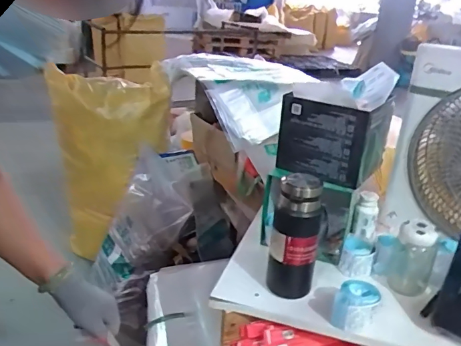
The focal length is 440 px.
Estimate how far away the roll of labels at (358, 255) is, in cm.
85.8
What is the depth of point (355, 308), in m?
0.694
